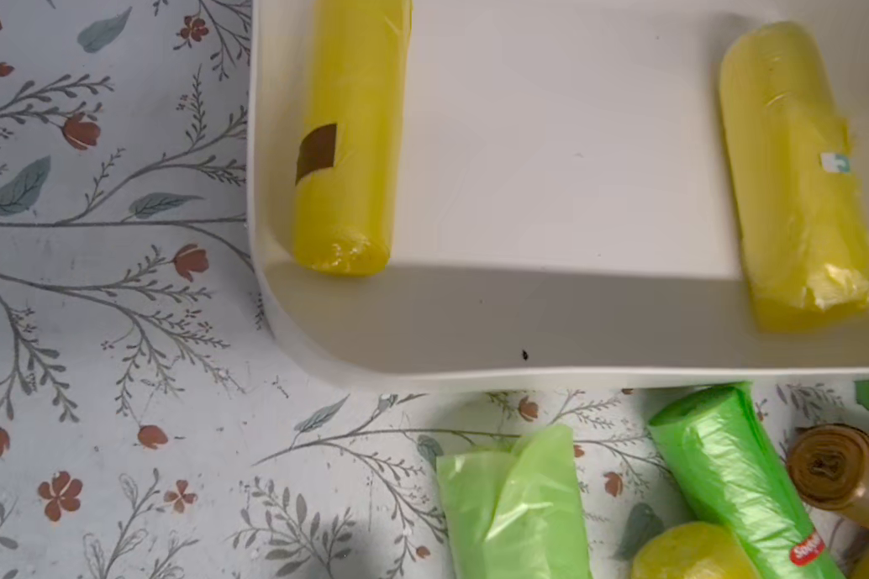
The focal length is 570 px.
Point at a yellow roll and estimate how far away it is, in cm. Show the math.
Position in the image: (365, 0)
Edge pixels: (305, 111), (401, 119)
Size in the image = sqrt((401 - 305)^2 + (119 - 111)^2) = 96 px
Actual size: about 4.2 cm
Depth = focal length * actual size / size in the image = 570 * 4.2 / 96 = 24.9 cm
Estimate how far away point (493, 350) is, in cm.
27.7
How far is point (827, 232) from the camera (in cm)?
28.3
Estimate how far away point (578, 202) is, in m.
0.307
